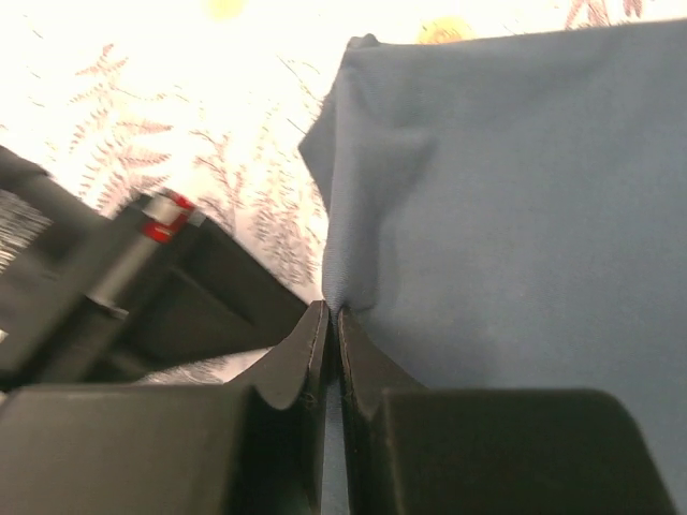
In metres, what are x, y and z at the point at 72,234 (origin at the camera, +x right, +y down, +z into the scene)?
(-0.095, -0.010, 0.151)

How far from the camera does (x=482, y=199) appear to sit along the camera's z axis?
0.588 feet

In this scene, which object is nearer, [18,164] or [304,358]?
[304,358]

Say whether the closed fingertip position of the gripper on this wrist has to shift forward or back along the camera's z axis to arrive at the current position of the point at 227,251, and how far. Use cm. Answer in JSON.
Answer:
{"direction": "forward", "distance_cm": 3.0}

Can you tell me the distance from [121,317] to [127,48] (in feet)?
0.714

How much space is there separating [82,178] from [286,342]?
10.00 inches

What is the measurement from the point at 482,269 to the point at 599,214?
0.168 feet

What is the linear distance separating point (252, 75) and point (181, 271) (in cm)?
13.5

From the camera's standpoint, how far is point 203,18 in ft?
0.844

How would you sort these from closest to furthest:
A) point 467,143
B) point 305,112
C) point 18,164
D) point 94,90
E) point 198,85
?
point 18,164, point 467,143, point 305,112, point 198,85, point 94,90

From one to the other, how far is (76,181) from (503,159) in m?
0.273

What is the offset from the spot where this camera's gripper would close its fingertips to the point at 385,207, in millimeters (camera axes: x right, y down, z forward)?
(23, -41, 31)

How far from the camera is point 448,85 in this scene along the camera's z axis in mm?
183

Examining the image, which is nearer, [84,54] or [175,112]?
[175,112]

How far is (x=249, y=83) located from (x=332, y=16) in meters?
0.058

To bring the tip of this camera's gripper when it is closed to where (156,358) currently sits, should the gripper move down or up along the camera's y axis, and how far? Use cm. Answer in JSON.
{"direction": "down", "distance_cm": 2.0}

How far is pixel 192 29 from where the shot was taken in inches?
10.23

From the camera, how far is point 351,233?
0.562 feet

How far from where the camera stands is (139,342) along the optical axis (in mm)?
160

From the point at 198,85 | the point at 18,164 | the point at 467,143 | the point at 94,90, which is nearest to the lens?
the point at 18,164

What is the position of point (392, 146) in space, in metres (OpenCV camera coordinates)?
(0.025, -0.050, 0.181)

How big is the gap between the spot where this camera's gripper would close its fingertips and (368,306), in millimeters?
30

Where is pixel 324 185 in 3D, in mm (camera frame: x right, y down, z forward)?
(-5, -40, 219)

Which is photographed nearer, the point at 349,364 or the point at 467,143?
the point at 349,364

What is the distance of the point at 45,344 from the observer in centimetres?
13.6

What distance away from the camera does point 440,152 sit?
18.3 cm

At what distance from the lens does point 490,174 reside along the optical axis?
18.0 centimetres
